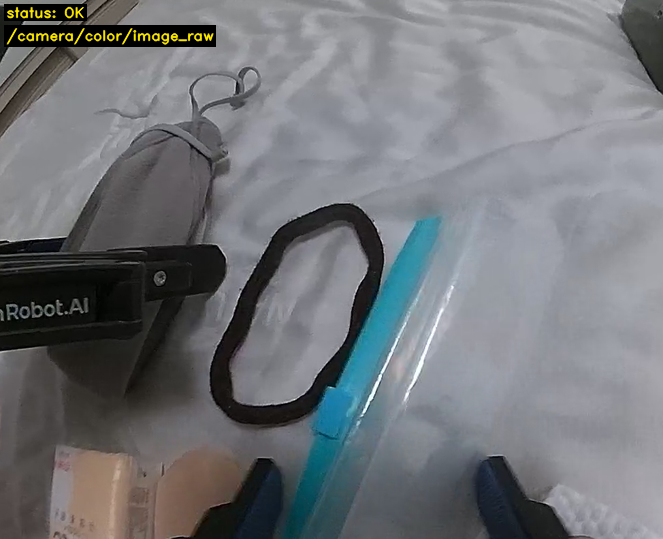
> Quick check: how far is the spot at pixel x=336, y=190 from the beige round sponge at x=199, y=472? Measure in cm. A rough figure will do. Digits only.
13
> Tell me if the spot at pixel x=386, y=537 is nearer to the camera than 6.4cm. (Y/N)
N
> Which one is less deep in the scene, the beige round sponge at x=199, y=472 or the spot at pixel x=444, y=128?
beige round sponge at x=199, y=472
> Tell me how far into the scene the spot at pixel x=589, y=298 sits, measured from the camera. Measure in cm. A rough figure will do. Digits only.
12
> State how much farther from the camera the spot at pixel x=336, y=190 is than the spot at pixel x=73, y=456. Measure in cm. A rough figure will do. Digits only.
5
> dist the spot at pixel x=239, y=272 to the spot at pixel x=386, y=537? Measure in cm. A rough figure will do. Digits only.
12
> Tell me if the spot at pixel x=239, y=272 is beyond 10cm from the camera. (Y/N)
Y
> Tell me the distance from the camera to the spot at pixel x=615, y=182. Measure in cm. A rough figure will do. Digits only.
13
